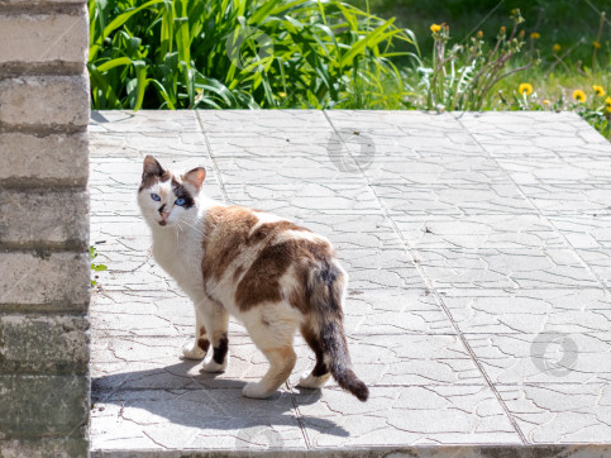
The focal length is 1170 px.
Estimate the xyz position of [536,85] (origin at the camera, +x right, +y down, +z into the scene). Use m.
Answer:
(1.84, -1.14, 9.50)

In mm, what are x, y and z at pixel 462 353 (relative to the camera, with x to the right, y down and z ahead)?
(610, 486, 4602)

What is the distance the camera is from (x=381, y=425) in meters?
3.96

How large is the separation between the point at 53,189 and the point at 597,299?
110 inches

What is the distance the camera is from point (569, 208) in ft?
20.8

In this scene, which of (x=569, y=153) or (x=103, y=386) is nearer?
(x=103, y=386)

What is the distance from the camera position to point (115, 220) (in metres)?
5.83

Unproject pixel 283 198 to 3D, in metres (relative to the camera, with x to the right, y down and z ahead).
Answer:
(-0.11, -0.16, 6.19)

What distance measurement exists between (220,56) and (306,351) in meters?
4.04

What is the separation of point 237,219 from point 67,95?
1.23m

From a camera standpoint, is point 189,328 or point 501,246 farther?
point 501,246

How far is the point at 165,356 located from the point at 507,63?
609 cm

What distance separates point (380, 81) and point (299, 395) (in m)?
4.78

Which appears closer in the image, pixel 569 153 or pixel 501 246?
pixel 501 246

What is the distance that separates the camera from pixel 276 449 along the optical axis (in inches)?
147

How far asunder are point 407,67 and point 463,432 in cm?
689

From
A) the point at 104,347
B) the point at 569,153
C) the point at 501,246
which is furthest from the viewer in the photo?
the point at 569,153

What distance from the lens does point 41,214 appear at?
129 inches

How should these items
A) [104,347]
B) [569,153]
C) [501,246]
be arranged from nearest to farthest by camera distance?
[104,347], [501,246], [569,153]

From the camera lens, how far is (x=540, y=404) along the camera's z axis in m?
4.17

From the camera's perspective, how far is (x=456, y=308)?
503cm

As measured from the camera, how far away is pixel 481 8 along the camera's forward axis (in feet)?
40.7

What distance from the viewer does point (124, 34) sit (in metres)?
7.94
